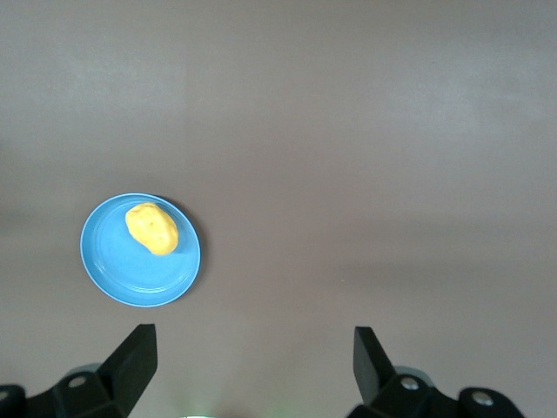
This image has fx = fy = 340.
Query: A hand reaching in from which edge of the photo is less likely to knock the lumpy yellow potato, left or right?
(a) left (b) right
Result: b
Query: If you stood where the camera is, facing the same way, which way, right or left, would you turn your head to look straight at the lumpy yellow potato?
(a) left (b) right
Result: a
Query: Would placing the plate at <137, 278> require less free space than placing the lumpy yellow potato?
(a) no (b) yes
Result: a
